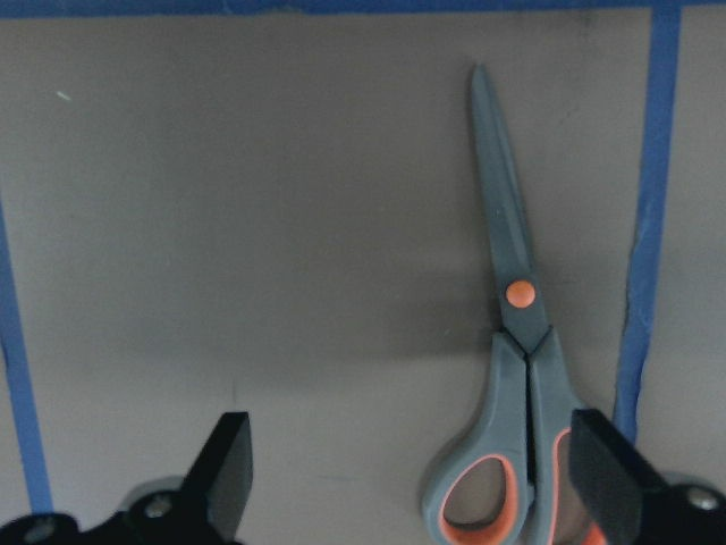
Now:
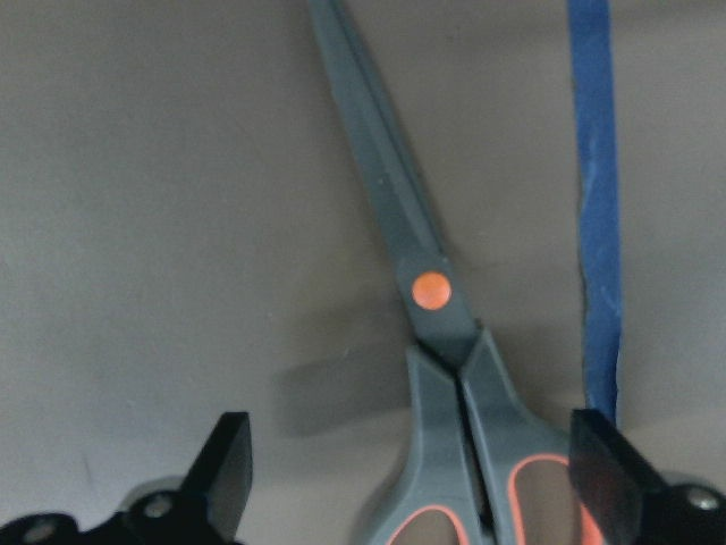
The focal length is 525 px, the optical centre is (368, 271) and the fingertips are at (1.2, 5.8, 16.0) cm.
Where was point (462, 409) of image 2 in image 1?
[527, 385]
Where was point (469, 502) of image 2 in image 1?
[522, 456]
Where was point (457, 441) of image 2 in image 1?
[521, 407]
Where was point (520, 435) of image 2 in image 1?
[565, 411]
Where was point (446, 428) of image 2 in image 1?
[514, 396]
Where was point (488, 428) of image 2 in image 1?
[544, 402]
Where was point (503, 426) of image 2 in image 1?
[555, 402]
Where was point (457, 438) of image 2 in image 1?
[521, 406]
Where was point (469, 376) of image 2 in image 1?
[537, 360]
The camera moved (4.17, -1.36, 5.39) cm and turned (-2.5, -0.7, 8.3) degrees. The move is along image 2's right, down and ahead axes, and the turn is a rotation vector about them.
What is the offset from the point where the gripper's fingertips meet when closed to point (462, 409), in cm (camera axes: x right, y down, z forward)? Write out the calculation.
Match in image 1: (527, 385)
Lens distortion: small
With the camera's turn undone = (527, 385) rotated by (2.5, 0.7, -8.3) degrees = (546, 337)
Parallax in x = 546 - 462 = 84 px
Pixels from centre = 546 - 368 = 178 px
Depth = (focal length × move right - pixels from centre × move ahead) / parallax = (525 × 4.17 - 178 × 5.39) / 84 = (2189.25 - 959.42) / 84 = 1229.83 / 84 = 14.6 cm
Right of the camera = (x - centre x) × depth / focal length = (462 - 368) × 14.6 / 525 = 2.6 cm
Down from the camera = (y - centre y) × depth / focal length = (409 - 271) × 14.6 / 525 = 3.8 cm
Offset = (right, down, depth) - fingertips = (2.6, 3.8, 14.6) - (1.2, 5.8, 16.0) = (1.4, -2.0, -1.4) cm
Is that point where the fingertips would close? no
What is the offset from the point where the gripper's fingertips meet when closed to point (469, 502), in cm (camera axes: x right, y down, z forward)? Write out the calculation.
Match in image 1: (522, 456)
Lens distortion: small
With the camera's turn undone = (522, 456) rotated by (2.5, 0.7, -8.3) degrees = (550, 407)
Parallax in y = 407 - 502 = -95 px
Pixels from centre = 407 - 271 = 136 px
Depth = (focal length × move down - pixels from centre × move ahead) / parallax = (525 × (-1.36) - 136 × 5.39) / (-95) = (-714 - 733.04) / (-95) = -1447.04 / (-95) = 15.2 cm
Right of the camera = (x - centre x) × depth / focal length = (469 - 368) × 15.2 / 525 = 2.9 cm
Down from the camera = (y - centre y) × depth / focal length = (502 - 271) × 15.2 / 525 = 6.7 cm
Offset = (right, down, depth) - fingertips = (2.9, 6.7, 15.2) - (1.2, 5.8, 16.0) = (1.7, 0.9, -0.8) cm
Is that point where the fingertips would close? yes
